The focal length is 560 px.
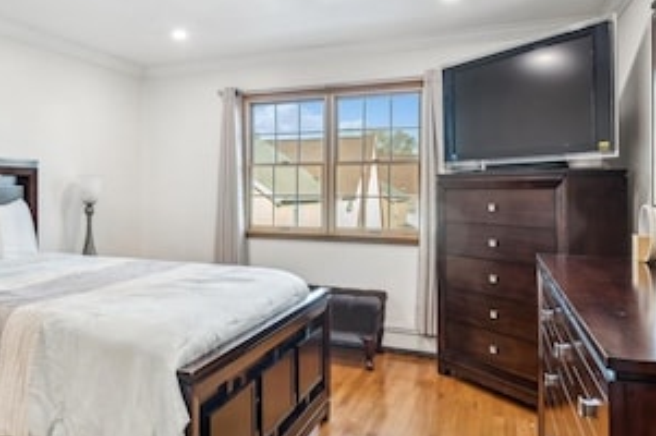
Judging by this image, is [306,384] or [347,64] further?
[347,64]

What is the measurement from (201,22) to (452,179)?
2.10 metres

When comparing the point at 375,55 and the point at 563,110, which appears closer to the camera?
the point at 563,110

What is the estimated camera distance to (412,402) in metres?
3.72

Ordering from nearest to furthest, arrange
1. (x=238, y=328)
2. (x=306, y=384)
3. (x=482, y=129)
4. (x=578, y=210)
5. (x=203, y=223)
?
1. (x=238, y=328)
2. (x=306, y=384)
3. (x=578, y=210)
4. (x=482, y=129)
5. (x=203, y=223)

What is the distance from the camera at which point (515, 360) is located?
12.3 feet

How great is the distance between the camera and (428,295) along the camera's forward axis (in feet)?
15.2

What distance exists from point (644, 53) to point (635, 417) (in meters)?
2.72

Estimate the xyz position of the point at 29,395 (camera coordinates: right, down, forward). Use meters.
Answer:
(-1.09, 0.65, 1.89)

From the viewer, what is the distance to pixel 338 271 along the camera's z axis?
4928 mm

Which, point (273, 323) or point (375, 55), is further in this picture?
point (375, 55)

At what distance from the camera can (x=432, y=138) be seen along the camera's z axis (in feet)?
15.1

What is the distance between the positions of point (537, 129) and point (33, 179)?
11.4 feet

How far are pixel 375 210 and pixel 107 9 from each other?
2.70m

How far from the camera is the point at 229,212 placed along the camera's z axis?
197 inches

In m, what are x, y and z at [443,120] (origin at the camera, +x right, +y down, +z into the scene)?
(0.80, -0.74, 4.44)

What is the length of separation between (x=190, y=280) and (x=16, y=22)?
2514 mm

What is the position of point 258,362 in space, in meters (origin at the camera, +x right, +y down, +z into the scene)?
(-0.31, 0.60, 2.35)

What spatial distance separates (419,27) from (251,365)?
10.2ft

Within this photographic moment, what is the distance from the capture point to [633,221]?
361 cm

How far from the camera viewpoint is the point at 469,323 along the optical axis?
4071 mm

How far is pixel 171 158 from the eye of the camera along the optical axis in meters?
5.28

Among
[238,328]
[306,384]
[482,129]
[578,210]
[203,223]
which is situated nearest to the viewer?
[238,328]
